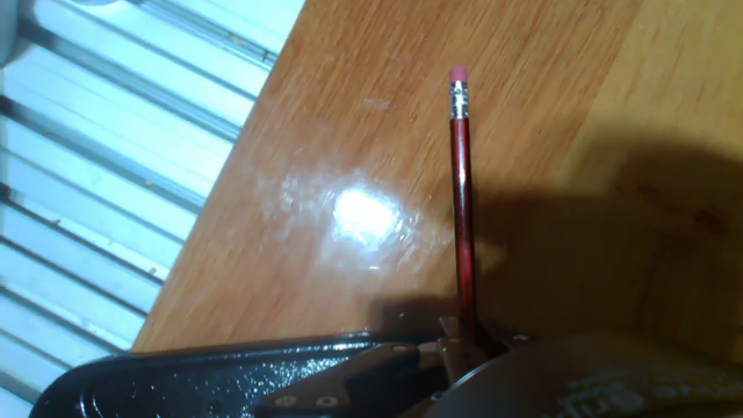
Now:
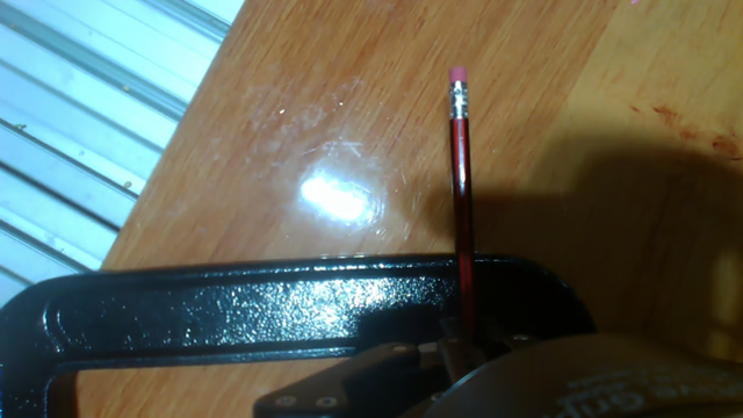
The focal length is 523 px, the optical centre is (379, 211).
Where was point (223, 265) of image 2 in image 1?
[241, 345]
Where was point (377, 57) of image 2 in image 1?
[376, 149]
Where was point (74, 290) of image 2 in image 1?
[107, 374]
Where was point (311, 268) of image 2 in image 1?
[322, 347]
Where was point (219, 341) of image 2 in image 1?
[240, 417]
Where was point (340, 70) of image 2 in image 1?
[342, 162]
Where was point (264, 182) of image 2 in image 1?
[275, 268]
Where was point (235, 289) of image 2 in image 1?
[252, 369]
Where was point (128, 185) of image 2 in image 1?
[153, 271]
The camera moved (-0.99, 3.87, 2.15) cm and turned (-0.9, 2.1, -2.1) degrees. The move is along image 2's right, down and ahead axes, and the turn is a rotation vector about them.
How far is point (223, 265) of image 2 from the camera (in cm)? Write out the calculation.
In image 1: (241, 345)
Lens distortion: small
Without the rotation = (241, 345) rotated by (0.9, -2.1, 2.1) degrees = (216, 332)
Disparity in y = 332 - 265 = 67 px
Pixels from centre = 332 - 211 = 121 px
Depth = (focal length * move down - pixels from centre * move ahead) / disparity = (523 * 3.87 - 121 * 2.15) / 67 = (2024.01 - 260.15) / 67 = 1763.86 / 67 = 26.3 cm
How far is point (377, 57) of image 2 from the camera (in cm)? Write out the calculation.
In image 1: (376, 149)
Lens distortion: small
Without the rotation = (376, 149) rotated by (0.9, -2.1, 2.1) degrees = (359, 140)
Disparity in y = 140 - 57 = 83 px
Pixels from centre = 140 - 211 = -71 px
Depth = (focal length * move down - pixels from centre * move ahead) / disparity = (523 * 3.87 - (-71) * 2.15) / 83 = (2024.01 - (-152.65)) / 83 = 2176.66 / 83 = 26.2 cm
